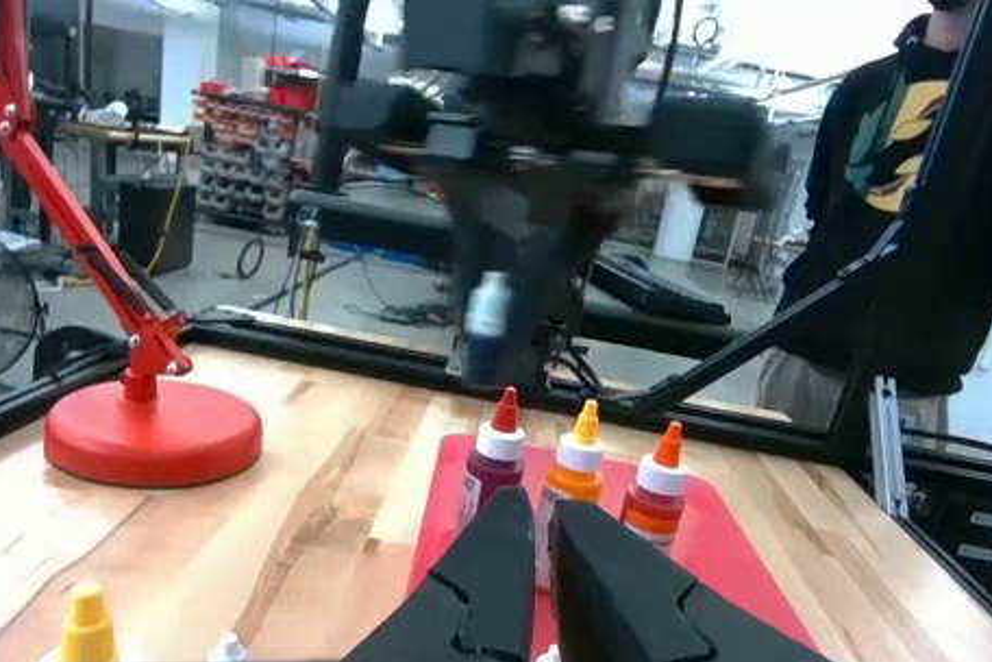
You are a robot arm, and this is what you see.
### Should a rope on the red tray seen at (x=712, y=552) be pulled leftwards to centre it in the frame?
yes

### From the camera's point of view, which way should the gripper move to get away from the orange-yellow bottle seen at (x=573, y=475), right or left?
left

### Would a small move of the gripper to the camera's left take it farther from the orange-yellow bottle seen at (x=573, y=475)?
yes

